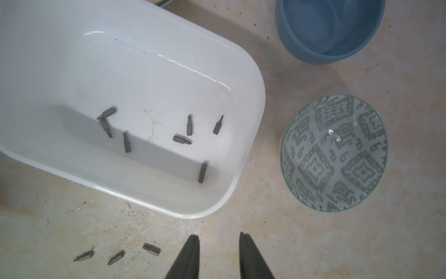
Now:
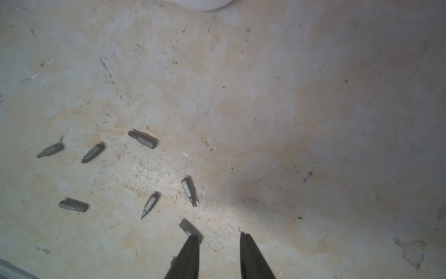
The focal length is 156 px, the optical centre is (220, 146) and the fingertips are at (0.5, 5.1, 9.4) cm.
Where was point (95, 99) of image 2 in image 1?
[120, 224]
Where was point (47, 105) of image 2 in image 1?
[85, 227]
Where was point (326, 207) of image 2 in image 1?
out of view
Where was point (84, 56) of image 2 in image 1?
[116, 199]
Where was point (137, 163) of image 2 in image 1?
[146, 262]
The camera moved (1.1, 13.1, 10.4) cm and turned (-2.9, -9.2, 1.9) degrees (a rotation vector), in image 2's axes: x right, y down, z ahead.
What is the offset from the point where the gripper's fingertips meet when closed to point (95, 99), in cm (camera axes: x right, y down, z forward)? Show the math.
Same point in image 1: (120, 224)
Lens distortion: small, but non-square pixels can throw off triangulation
Depth by eye ≈ 13.5 cm
Right of the camera ≈ -10.8 cm
Down from the camera ≈ -3.8 cm
From the fingertips = (right, down, depth) - fingertips = (-10.8, -3.8, 13.5) - (0.5, 5.1, 9.4) = (-11.3, -8.9, 4.1) cm
Is that point where the fingertips would close? no
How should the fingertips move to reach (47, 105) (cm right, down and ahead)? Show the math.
Same point in image 1: (85, 227)
Lens distortion: small, but non-square pixels can throw off triangulation
Depth by eye ≈ 14.0 cm
Right of the camera ≈ -15.5 cm
Down from the camera ≈ -3.5 cm
From the fingertips = (right, down, depth) - fingertips = (-15.5, -3.5, 14.0) - (0.5, 5.1, 9.4) = (-16.0, -8.6, 4.6) cm
Is that point where the fingertips would close? no
